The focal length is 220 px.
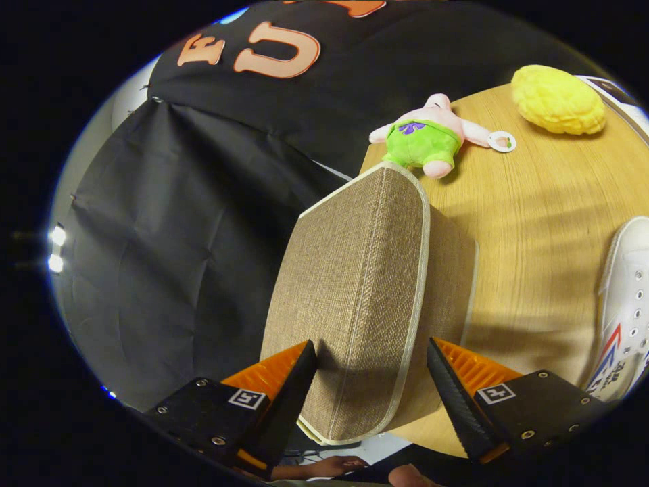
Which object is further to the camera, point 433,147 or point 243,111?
point 243,111

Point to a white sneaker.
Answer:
(634, 304)

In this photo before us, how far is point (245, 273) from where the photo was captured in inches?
32.59

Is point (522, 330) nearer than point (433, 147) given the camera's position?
Yes

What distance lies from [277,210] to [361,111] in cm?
55.6

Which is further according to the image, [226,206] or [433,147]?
[226,206]

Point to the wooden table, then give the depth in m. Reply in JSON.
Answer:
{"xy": [539, 223], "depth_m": 0.171}

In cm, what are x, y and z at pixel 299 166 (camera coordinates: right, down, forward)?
(-12.6, -39.1, 94.1)

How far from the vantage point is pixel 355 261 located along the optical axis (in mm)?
143

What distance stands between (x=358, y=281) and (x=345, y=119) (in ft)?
2.67

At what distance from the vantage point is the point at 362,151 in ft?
2.90

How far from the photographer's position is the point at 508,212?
21.7 cm

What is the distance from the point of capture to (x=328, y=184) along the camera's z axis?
1.02 m

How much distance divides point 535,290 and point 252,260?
0.86 m

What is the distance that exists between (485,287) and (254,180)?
2.956ft

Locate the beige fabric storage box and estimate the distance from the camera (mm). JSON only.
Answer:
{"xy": [353, 284], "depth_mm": 135}

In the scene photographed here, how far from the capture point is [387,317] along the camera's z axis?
12.6 centimetres

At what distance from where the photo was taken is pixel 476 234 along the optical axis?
0.836 feet

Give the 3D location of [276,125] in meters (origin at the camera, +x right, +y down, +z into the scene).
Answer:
(-0.233, -0.576, 0.817)

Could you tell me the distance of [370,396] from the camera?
0.11 metres
